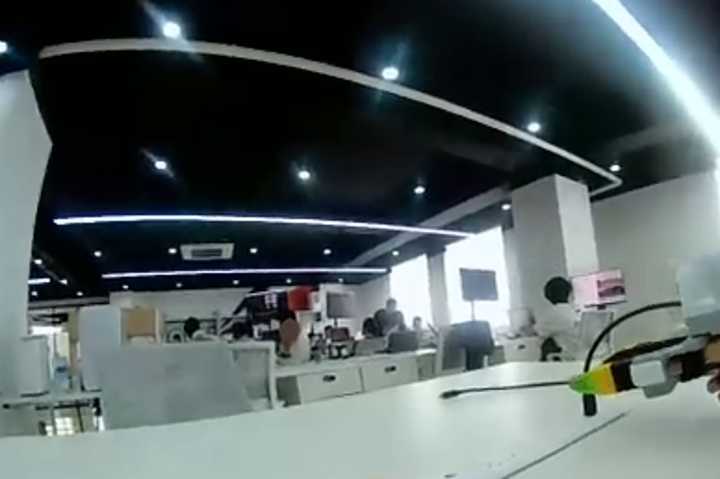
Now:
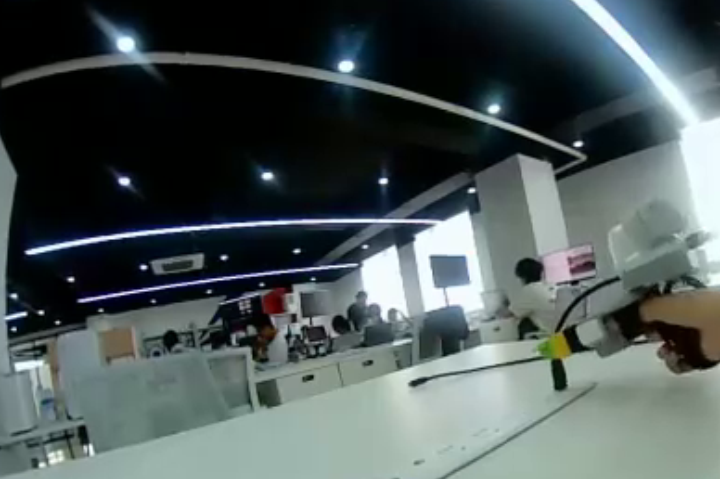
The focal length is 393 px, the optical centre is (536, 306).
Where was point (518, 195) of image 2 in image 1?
[552, 215]
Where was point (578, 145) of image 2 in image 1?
[614, 169]
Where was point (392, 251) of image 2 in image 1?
[422, 260]
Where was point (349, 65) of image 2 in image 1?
[390, 72]
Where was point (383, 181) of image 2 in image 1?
[418, 189]
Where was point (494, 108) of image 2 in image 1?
[534, 127]
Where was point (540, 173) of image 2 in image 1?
[576, 195]
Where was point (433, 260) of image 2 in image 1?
[462, 273]
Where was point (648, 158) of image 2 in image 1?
[683, 186]
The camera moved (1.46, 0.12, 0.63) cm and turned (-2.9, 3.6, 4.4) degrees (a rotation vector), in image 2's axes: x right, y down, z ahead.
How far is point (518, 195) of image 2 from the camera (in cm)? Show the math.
Same point in image 1: (552, 215)
Lens distortion: small
Corrected for the turn = (552, 215) rotated by (2.9, -3.6, -4.4) degrees = (519, 194)
Disparity in x = 519 - 518 = 1 px, too small to triangulate
Depth ≈ 439.5 cm
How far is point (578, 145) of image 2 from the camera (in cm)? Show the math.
Same point in image 1: (614, 169)
Lens distortion: too large to triangulate
Depth ≈ 481.0 cm
